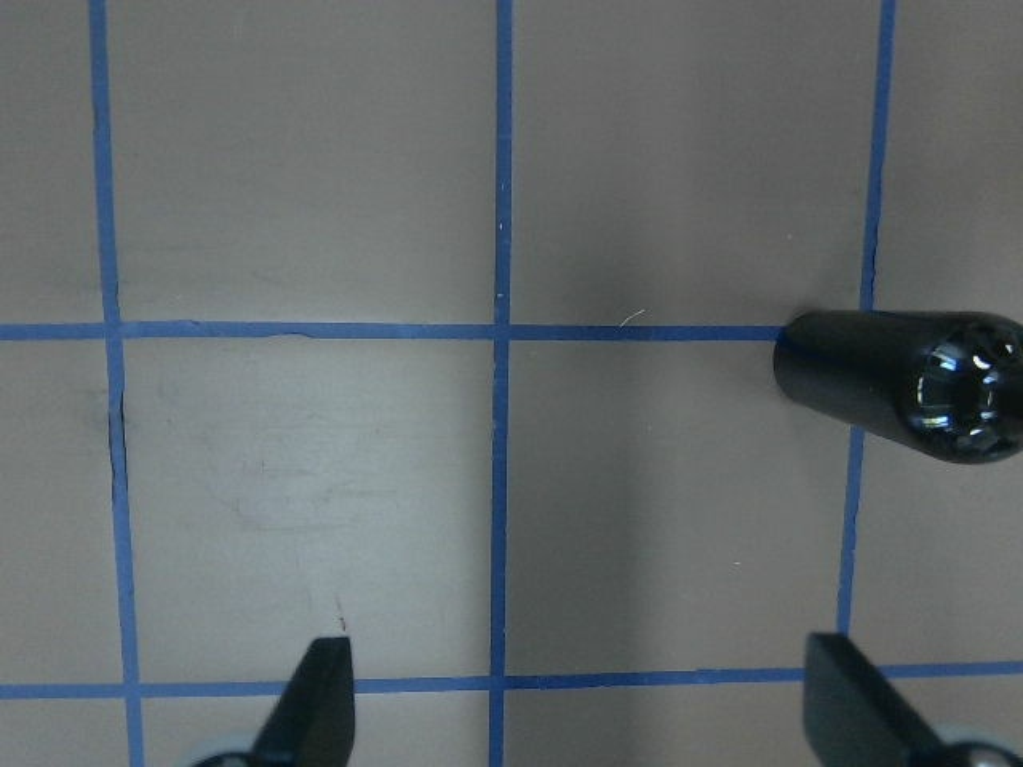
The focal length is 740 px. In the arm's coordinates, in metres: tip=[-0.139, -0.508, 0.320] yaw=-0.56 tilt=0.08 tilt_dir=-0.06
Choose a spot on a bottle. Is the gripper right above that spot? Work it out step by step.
Bottle: at (929, 379)
Spot straight below the gripper: (502, 437)
Error right in the image ≈ 0.185 m
Error up in the image ≈ 0.044 m
Image right, in the arm's axes = (cos(yaw), sin(yaw)) = (cos(-0.56), sin(-0.56)) = (0.847, -0.531)
Image up, in the arm's axes = (-sin(yaw), cos(yaw)) = (0.531, 0.847)
Move = error right · image right + error up · image up = 0.185 · (0.847, -0.531) + 0.044 · (0.531, 0.847) = (0.180, -0.061) m
New position = tip + move = (-0.139, -0.508) + (0.180, -0.061) = (0.041, -0.569) m
Distance to move = √(0.180² + (-0.061)²) = 0.190 m
Lined up (within 0.02 m)? 0.190 ≥ 0.02, so no
